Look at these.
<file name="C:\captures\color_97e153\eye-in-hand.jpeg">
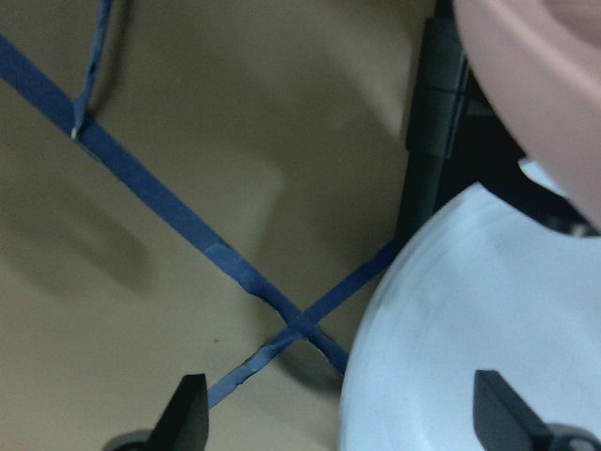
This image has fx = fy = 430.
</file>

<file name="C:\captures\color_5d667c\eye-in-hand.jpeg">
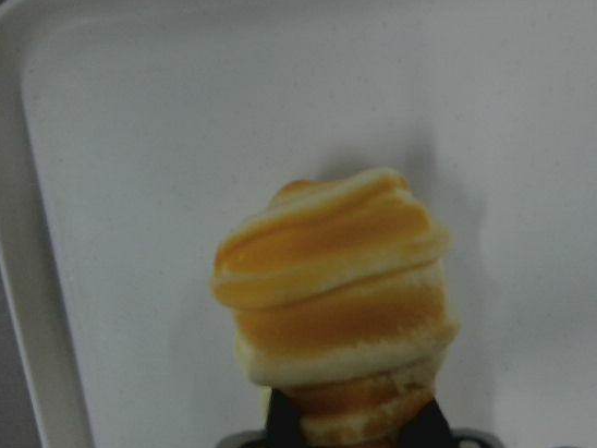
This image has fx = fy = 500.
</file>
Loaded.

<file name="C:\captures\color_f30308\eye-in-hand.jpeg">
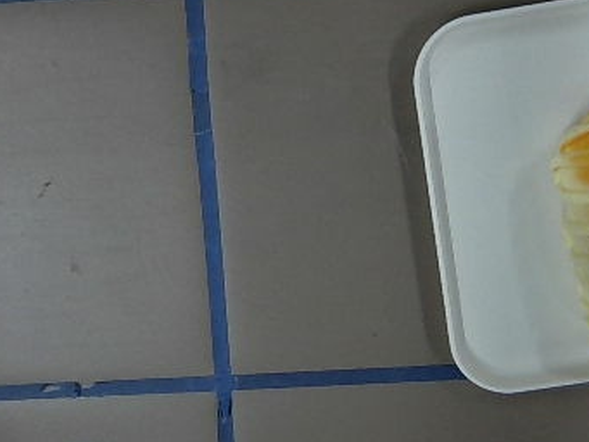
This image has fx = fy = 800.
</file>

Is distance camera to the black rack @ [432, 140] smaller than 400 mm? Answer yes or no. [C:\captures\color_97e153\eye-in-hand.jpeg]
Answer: yes
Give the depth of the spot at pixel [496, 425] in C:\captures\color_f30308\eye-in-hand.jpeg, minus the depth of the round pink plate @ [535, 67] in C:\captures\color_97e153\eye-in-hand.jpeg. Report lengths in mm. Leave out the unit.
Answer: 425
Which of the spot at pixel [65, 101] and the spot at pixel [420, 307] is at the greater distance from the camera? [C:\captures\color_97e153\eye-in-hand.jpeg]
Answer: spot at pixel [420, 307]
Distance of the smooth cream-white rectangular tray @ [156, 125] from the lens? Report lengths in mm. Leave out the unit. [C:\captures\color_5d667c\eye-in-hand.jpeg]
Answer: 155
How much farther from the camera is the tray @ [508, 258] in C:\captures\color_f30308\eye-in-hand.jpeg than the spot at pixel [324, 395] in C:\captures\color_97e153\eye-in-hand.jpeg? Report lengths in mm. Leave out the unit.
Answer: 251
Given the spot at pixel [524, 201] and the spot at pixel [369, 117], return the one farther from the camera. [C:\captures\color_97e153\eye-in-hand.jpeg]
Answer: spot at pixel [369, 117]
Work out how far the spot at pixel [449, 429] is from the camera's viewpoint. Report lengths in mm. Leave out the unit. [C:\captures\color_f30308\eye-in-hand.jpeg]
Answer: 499
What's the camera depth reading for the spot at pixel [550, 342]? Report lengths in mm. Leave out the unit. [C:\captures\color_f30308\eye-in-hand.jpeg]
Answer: 482
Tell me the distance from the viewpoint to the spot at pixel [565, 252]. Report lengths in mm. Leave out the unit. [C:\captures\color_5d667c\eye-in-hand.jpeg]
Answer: 150
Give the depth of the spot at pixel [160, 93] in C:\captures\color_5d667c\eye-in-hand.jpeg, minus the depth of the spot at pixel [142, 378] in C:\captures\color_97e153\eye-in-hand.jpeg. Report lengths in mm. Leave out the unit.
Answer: -31
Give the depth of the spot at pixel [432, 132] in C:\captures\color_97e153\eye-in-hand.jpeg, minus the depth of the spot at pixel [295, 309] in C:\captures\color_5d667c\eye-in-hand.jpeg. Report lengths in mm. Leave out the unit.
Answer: 37
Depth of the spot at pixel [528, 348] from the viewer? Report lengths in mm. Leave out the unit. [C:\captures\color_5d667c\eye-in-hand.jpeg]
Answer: 157
